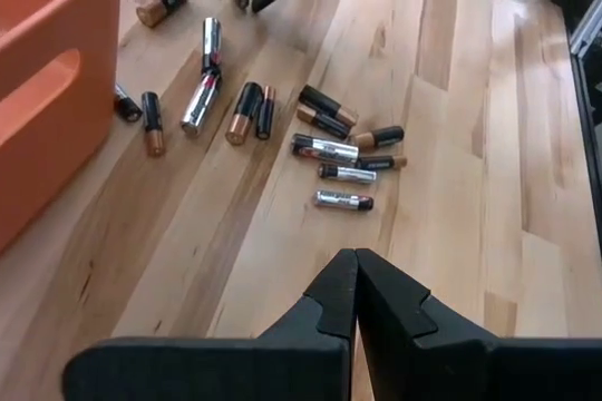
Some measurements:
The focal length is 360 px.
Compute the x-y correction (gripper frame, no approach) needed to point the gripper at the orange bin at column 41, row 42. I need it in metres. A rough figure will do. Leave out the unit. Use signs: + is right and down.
-0.10, -0.06
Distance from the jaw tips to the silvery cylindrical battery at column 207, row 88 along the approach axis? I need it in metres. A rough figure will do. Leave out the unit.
0.17
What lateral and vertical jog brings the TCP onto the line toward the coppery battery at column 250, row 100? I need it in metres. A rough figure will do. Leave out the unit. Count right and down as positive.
-0.06, -0.04
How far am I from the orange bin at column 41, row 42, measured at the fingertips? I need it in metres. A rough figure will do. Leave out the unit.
0.12
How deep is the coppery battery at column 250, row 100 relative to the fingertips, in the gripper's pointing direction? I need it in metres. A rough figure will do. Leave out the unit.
0.17
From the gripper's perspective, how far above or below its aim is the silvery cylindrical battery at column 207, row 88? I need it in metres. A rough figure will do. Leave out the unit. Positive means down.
-0.05
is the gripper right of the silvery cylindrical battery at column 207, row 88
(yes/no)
Yes.
